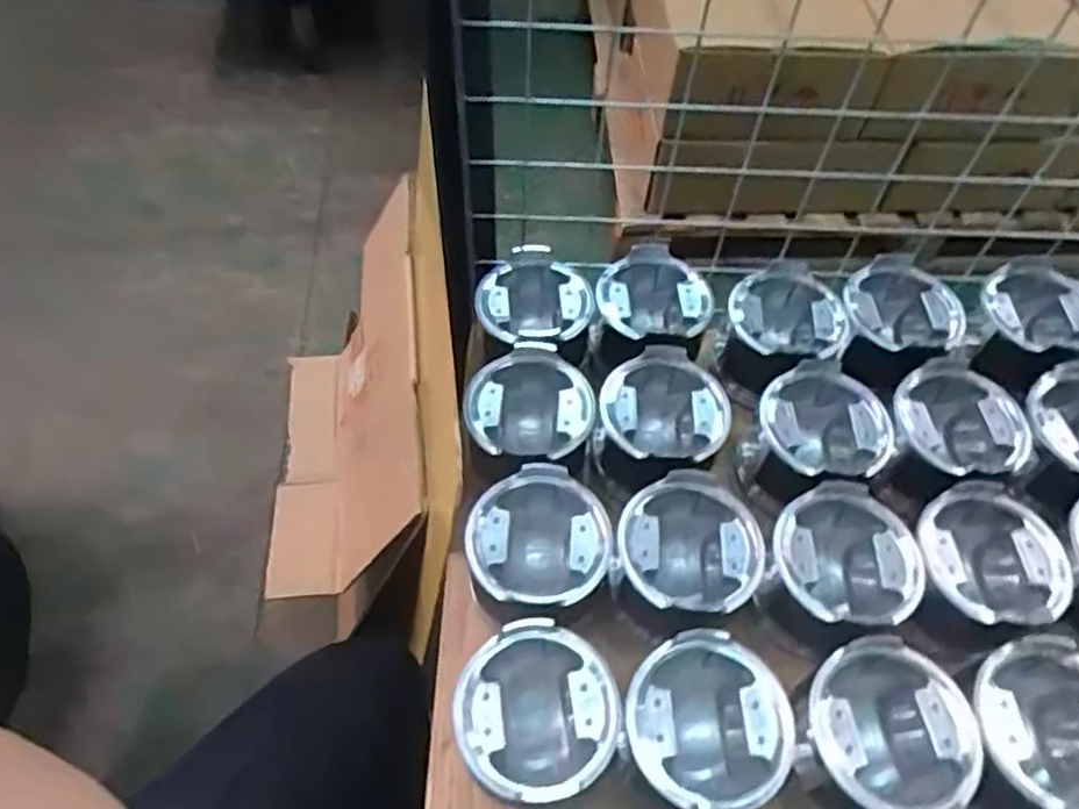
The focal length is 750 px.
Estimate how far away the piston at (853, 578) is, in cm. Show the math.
Opposite edges: (829, 480), (828, 653)
Real size ≈ 12.4 cm
Apparent size = √((829 − 828)² + (653 − 480)²) = 173 px
Depth = focal length × real size ÷ apparent size = 750 × 12.4 ÷ 173 = 53.8 cm
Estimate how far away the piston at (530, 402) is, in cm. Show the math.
Opposite edges: (462, 406), (597, 406)
Real size ≈ 10.7 cm
Apparent size = 597 − 462 = 135 px
Depth = focal length × real size ÷ apparent size = 750 × 10.7 ÷ 135 = 59.4 cm
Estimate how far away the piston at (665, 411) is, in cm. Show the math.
Opposite edges: (598, 403), (730, 403)
Real size ≈ 10.5 cm
Apparent size = 730 − 598 = 132 px
Depth = focal length × real size ÷ apparent size = 750 × 10.5 ÷ 132 = 59.7 cm
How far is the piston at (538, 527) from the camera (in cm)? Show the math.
Opposite edges: (464, 536), (613, 536)
Real size ≈ 10.7 cm
Apparent size = 613 − 464 = 149 px
Depth = focal length × real size ÷ apparent size = 750 × 10.7 ÷ 149 = 53.9 cm
